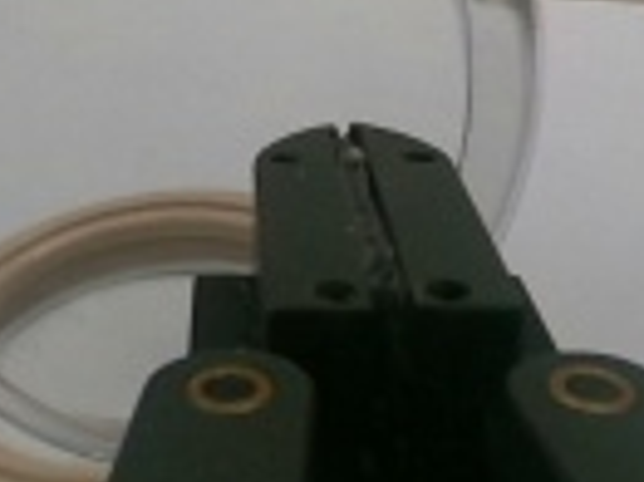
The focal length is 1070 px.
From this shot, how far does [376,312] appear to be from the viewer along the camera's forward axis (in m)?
0.09

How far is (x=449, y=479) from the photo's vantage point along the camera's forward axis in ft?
0.28

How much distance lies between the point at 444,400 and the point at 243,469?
0.02 meters

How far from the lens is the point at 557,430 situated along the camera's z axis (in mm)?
71

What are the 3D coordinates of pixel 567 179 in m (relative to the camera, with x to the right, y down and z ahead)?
(0.083, -0.021, 0.369)

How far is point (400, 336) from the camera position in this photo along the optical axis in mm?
84

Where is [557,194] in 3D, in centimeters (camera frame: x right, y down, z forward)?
(7.8, -1.6, 36.1)

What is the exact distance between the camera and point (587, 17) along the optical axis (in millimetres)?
481

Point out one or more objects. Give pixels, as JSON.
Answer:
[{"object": "clear round lid", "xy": [174, 66]}]

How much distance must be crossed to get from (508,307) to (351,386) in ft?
0.04

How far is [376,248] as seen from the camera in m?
0.10

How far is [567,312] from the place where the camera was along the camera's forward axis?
12.18 inches

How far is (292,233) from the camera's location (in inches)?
3.80
